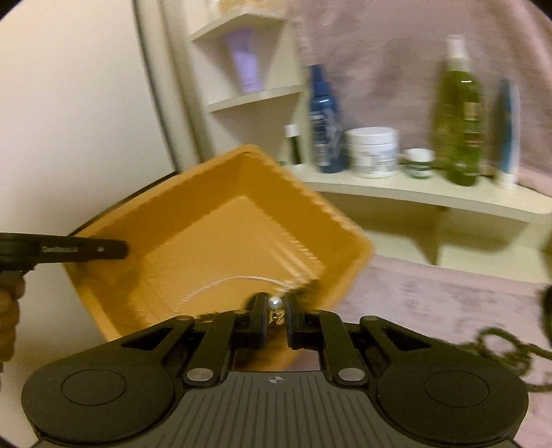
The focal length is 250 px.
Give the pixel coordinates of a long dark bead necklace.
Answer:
(504, 348)

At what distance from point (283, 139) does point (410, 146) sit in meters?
0.225

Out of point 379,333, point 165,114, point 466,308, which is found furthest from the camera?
point 165,114

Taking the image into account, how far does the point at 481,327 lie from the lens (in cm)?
19.7

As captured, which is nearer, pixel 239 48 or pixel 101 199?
pixel 239 48

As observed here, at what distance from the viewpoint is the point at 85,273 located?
0.658 feet

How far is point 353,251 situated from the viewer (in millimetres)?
307

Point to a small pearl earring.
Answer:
(275, 303)

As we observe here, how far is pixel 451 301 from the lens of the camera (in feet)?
0.791

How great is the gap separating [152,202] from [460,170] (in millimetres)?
368

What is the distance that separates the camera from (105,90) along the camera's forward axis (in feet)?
1.271

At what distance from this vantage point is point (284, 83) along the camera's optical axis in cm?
37.8

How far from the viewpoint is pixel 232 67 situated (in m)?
0.381

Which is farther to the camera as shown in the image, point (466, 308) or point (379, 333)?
point (466, 308)

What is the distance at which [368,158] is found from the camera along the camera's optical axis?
0.310 m

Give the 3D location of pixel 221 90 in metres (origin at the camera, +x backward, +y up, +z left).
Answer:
(-0.381, 0.250, 0.089)

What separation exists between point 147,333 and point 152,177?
1.778 feet

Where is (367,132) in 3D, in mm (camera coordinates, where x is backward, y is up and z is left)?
(-307, 139, -124)

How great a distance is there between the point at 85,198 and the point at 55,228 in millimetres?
95

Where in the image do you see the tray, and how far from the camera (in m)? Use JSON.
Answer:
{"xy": [221, 241], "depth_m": 0.319}
